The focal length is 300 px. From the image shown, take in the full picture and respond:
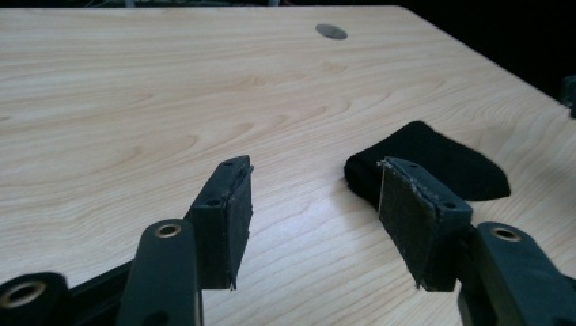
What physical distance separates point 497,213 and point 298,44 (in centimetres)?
29.3

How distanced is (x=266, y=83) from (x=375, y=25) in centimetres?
29.2

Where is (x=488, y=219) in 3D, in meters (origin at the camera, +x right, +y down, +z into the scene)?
(0.166, 0.046, 0.243)

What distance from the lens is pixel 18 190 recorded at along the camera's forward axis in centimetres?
17.8

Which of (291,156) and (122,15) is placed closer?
(291,156)

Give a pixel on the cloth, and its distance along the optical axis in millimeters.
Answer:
[440, 159], 228 millimeters

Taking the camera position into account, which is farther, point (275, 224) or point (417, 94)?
point (417, 94)

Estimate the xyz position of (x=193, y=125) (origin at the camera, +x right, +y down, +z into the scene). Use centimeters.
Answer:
(-7.9, -3.1, 24.6)

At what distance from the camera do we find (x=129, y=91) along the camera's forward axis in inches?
10.10

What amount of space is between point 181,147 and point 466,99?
1.161ft

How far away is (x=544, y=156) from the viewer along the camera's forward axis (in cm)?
32.5

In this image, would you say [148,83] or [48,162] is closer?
[48,162]

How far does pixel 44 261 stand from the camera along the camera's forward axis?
0.155 metres

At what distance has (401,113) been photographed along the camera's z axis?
0.325m

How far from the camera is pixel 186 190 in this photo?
0.664 ft

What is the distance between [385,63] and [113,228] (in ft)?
1.221

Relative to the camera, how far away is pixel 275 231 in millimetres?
196

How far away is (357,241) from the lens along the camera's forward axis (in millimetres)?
204
